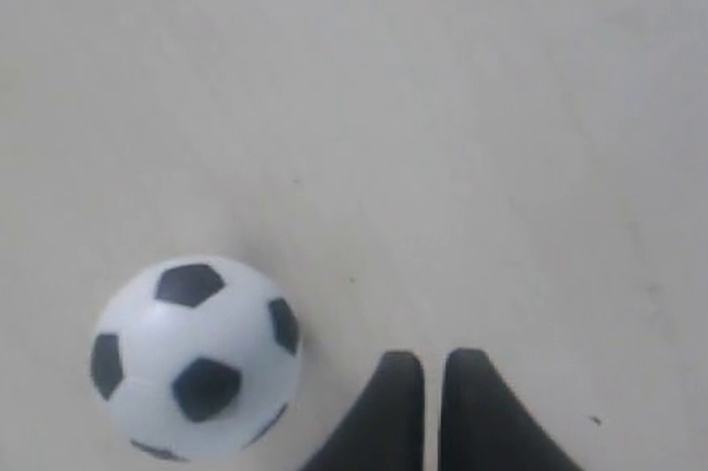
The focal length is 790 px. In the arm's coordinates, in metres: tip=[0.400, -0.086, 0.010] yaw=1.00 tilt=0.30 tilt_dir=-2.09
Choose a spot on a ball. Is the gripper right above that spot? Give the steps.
Ball: pixel (198, 359)
Going straight down, the gripper lands at: (489, 355)
Offset right in the image ≈ -0.038 m
Offset up in the image ≈ 0.013 m
Image right, in the arm's axes = (cos(yaw), sin(yaw)) = (cos(1.00), sin(1.00)) = (0.540, 0.841)
Image up, in the arm's axes = (-sin(yaw), cos(yaw)) = (-0.841, 0.540)
Move = offset right × image right + offset up × image up = -0.038 × (0.540, 0.841) + 0.013 × (-0.841, 0.540) = (-0.031, -0.025) m
Goal = tip + move = (0.400, -0.086) + (-0.031, -0.025) = (0.369, -0.111) m
Length of the move = √((-0.031)² + (-0.025)²) = 0.040 m
Lined up (within 0.02 m)? 0.040 ≥ 0.02, so no
